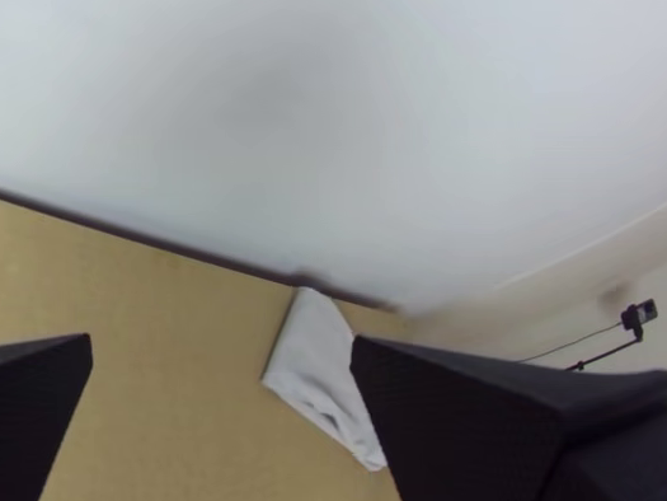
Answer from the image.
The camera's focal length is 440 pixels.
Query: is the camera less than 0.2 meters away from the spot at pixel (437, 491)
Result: yes
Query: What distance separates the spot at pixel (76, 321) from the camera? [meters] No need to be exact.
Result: 0.40 meters
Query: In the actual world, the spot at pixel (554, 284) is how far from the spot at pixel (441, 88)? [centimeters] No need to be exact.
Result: 106 centimeters
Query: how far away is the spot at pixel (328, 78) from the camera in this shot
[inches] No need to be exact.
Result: 14 inches
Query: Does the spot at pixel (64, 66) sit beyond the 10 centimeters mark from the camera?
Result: yes
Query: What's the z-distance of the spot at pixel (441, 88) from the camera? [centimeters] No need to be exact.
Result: 40 centimeters
